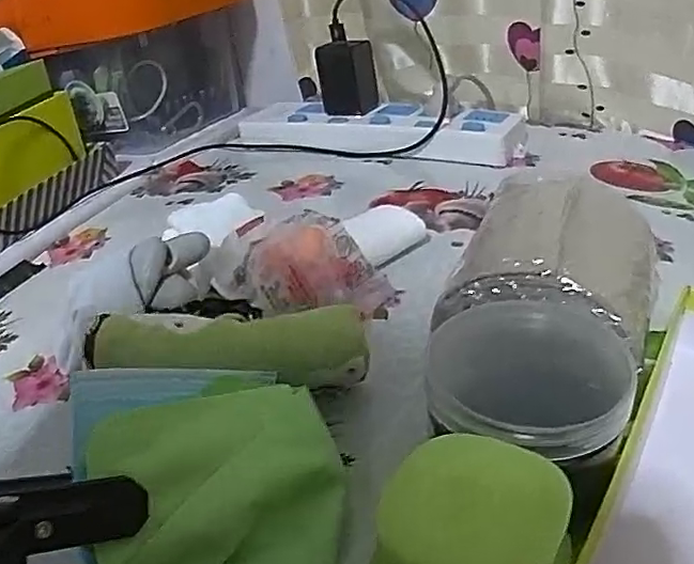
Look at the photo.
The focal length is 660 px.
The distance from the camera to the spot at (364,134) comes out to 56.0 centimetres.
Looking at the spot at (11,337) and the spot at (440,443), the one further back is the spot at (11,337).
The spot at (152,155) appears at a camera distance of 66.9 centimetres.
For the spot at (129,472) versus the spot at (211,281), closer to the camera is the spot at (129,472).
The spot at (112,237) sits 47.9 centimetres from the camera.
